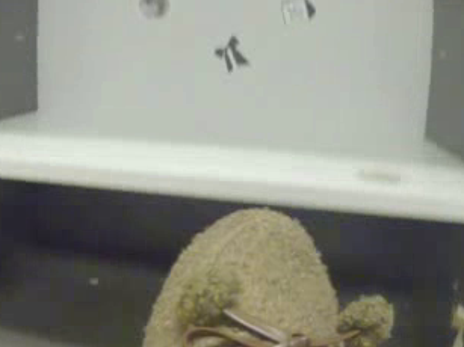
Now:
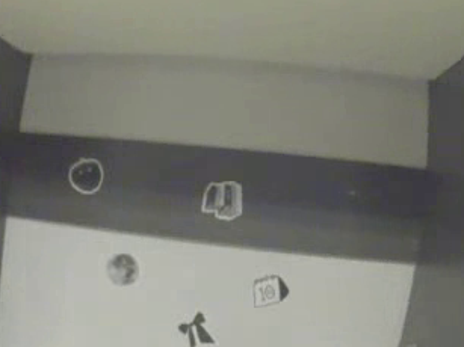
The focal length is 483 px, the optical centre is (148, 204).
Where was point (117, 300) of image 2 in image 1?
[152, 33]
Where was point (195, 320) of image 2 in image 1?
[230, 44]
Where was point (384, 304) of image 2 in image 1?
[409, 18]
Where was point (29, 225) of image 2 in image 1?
out of view
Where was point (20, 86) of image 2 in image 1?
out of view
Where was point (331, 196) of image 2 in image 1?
out of view
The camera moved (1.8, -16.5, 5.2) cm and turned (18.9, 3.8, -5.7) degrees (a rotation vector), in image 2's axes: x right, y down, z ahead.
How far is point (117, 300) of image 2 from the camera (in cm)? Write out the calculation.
Same point in image 1: (152, 33)
Lens distortion: too large to triangulate
Depth by eye: about 54.7 cm
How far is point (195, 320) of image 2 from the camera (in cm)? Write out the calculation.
Same point in image 1: (230, 44)
Lens distortion: too large to triangulate
Depth by eye: about 52.5 cm
